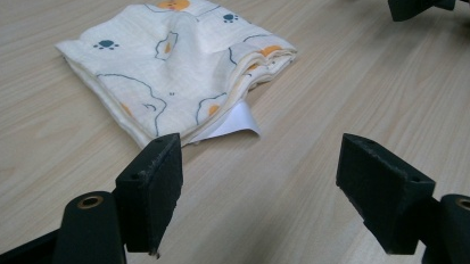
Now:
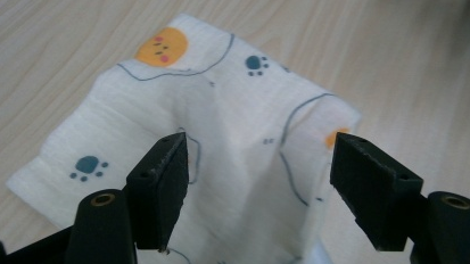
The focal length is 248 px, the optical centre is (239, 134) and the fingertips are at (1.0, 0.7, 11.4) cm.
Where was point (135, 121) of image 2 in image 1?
[144, 28]
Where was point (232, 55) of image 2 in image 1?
[216, 11]
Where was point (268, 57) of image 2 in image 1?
[238, 15]
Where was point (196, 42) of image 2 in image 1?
[195, 4]
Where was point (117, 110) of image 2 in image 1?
[134, 22]
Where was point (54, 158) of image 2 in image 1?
[87, 38]
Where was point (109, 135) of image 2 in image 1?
[125, 33]
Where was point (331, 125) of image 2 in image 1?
[270, 44]
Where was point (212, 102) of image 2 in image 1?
[195, 27]
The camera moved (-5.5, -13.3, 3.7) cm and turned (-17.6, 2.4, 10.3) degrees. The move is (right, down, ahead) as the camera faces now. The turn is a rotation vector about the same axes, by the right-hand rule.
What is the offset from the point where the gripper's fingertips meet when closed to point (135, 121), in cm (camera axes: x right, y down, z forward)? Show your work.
Same point in image 1: (144, 28)
Lens distortion: small
Without the rotation = (144, 28) rotated by (17.6, -2.4, -10.3) degrees = (82, -57)
Disparity in y = -57 - 121 = -178 px
Pixels from centre = -57 - 134 = -191 px
Depth = (focal length · move down - pixels from centre · move ahead) / disparity = (248 · (-13.3) - (-191) · 3.7) / (-178) = (-3298.4 - (-706.7)) / (-178) = -2591.7 / (-178) = 14.6 cm
Right of the camera = (x - centre x) · depth / focal length = (135 - 239) · 14.6 / 248 = -6.1 cm
Down from the camera = (y - centre y) · depth / focal length = (121 - 134) · 14.6 / 248 = -0.8 cm
From the fingertips = (right, down, depth) - fingertips = (-6.1, -0.8, 14.6) - (1.0, 0.7, 11.4) = (-7.1, -1.5, 3.2) cm
Between the fingers? no
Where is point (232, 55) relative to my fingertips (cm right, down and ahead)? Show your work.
Same point in image 1: (216, 11)
Lens distortion: small
Without the rotation = (216, 11) rotated by (17.6, -2.4, -10.3) degrees = (164, -97)
Disparity in y = -97 - 55 = -152 px
Pixels from centre = -97 - 134 = -231 px
Depth = (focal length · move down - pixels from centre · move ahead) / disparity = (248 · (-13.3) - (-231) · 3.7) / (-152) = (-3298.4 - (-854.7)) / (-152) = -2443.7 / (-152) = 16.1 cm
Right of the camera = (x - centre x) · depth / focal length = (232 - 239) · 16.1 / 248 = -0.5 cm
Down from the camera = (y - centre y) · depth / focal length = (55 - 134) · 16.1 / 248 = -5.1 cm
From the fingertips = (right, down, depth) - fingertips = (-0.5, -5.1, 16.1) - (1.0, 0.7, 11.4) = (-1.5, -5.8, 4.7) cm
Between the fingers? no
